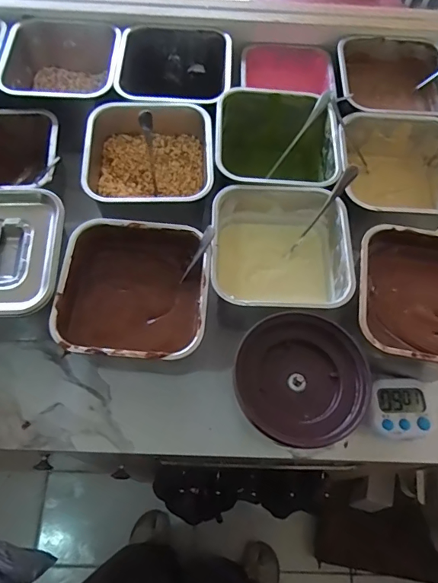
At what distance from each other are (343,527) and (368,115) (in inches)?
36.79

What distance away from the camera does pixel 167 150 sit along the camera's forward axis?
1.738 feet

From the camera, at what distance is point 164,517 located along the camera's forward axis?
112.1 centimetres

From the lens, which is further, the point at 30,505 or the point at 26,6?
the point at 30,505

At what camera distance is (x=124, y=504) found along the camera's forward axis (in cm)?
134.3

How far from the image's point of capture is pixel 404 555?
3.403ft

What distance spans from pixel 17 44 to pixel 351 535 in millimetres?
1159

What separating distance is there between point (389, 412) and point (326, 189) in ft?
0.793

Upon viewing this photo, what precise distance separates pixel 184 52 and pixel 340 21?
202 millimetres

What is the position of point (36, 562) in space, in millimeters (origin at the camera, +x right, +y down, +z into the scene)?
(-177, 263, 423)

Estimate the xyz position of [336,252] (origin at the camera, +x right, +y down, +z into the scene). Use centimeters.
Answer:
(12.2, -4.1, 45.5)

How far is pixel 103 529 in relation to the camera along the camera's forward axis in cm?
131.2

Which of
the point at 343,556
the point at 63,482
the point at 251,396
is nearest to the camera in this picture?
the point at 251,396

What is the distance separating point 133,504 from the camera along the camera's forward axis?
1349mm

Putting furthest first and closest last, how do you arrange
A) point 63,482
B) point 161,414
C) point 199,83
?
1. point 63,482
2. point 199,83
3. point 161,414

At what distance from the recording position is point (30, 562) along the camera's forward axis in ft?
1.369

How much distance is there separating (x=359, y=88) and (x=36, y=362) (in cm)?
53.2

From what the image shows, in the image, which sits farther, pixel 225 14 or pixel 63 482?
pixel 63 482

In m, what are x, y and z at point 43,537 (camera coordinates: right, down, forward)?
(-0.449, 0.629, 1.115)

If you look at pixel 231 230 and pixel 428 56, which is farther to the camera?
pixel 428 56

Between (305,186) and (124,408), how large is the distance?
12.58 inches

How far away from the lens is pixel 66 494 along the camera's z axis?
4.166 feet

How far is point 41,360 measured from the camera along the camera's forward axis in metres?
0.485
